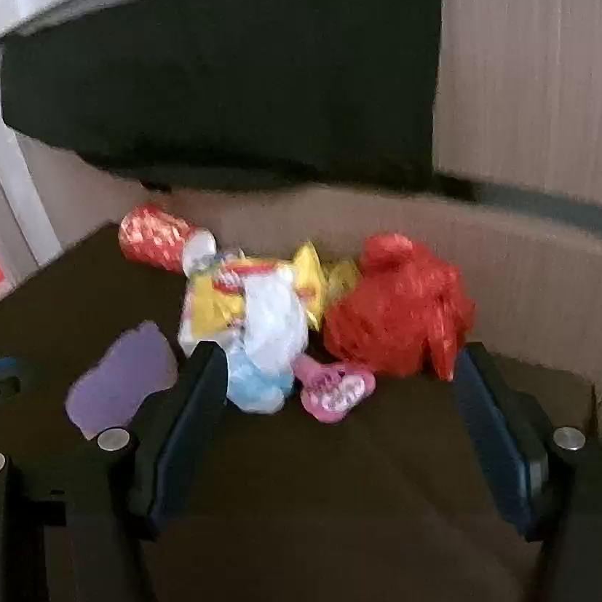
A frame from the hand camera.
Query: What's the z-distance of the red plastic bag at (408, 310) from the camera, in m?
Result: Roughly 0.273 m
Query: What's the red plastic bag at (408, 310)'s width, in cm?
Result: Roughly 8.4 cm
